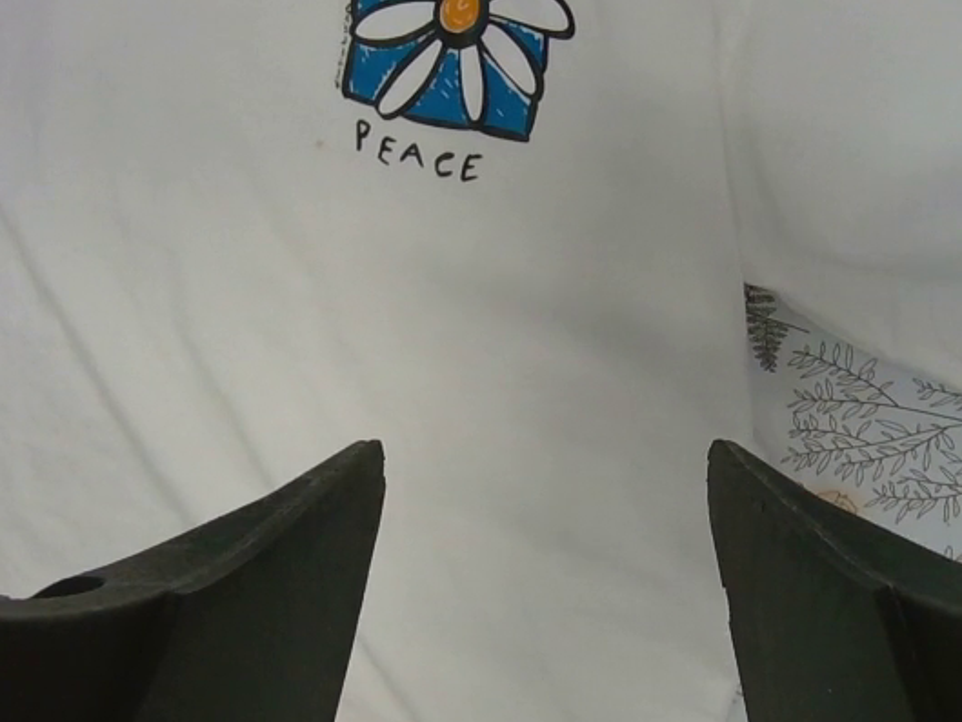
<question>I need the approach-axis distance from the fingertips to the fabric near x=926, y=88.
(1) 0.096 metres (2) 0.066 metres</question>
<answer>1</answer>
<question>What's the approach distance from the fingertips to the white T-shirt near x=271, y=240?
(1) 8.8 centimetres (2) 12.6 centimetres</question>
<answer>2</answer>
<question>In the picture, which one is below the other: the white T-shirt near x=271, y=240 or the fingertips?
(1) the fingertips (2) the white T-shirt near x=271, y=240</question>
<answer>1</answer>
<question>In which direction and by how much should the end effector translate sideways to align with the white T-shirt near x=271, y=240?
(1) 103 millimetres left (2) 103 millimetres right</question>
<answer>1</answer>
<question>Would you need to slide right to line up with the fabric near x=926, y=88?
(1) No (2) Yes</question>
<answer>2</answer>
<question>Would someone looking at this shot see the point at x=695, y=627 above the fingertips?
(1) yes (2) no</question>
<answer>2</answer>
